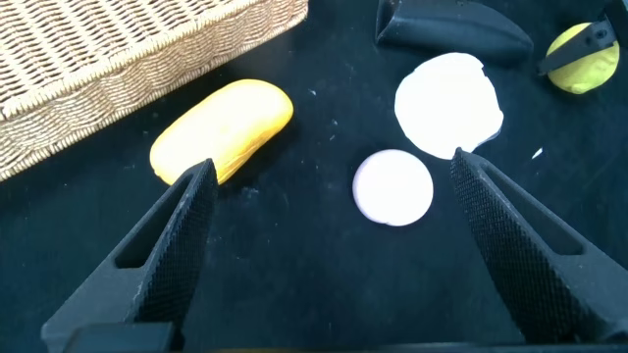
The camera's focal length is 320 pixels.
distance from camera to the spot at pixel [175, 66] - 25.7 cm
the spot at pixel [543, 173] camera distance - 35.2 cm
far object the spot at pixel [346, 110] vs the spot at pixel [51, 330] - the spot at pixel [346, 110]
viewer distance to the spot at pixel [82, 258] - 23.3 cm
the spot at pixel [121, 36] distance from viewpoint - 22.7 cm
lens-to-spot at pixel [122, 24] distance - 22.9 cm
